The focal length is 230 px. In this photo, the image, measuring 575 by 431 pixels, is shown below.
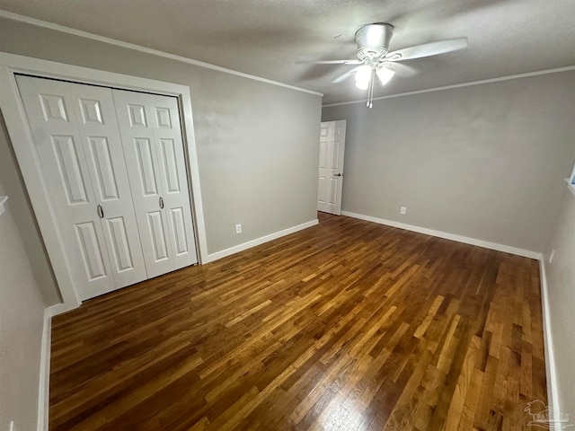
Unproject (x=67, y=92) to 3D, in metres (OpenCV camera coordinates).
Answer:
(-1.79, -1.01, 1.85)

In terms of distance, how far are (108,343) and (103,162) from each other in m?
1.54

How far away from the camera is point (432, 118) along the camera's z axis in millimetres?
3598

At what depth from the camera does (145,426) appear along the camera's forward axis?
121 centimetres

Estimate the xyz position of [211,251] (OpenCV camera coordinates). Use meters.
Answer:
(-1.00, 0.48, 3.01)

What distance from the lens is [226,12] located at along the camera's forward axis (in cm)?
153

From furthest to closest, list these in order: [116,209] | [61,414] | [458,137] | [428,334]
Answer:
[458,137]
[116,209]
[428,334]
[61,414]

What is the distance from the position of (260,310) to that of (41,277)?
1.88 m

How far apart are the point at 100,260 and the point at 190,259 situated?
2.95ft

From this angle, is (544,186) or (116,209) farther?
(544,186)

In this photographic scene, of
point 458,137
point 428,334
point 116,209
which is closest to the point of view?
point 428,334

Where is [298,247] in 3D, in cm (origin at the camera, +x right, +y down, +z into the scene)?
(17, 49, 347)

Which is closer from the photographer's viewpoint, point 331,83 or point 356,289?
point 356,289

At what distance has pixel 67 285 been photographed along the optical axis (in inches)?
80.6

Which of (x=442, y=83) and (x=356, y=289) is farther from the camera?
(x=442, y=83)

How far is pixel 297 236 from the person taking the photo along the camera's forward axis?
3.91 m

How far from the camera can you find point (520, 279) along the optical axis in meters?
2.59

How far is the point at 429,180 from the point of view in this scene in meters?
3.80

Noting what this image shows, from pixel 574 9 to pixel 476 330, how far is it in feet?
7.59

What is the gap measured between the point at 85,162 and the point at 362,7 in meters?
2.49

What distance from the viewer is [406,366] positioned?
1557 mm

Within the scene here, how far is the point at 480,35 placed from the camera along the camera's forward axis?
1.81 m

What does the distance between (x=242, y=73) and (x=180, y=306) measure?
2730 millimetres
